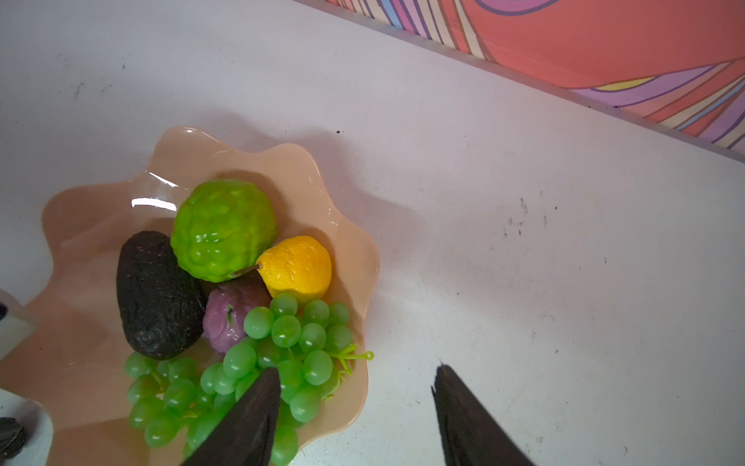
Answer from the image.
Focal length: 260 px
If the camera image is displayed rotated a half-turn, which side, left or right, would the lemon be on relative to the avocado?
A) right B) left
B) left
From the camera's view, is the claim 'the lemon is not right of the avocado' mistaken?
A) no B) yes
B) yes
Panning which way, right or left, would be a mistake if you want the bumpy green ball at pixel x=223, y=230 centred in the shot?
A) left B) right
B) right
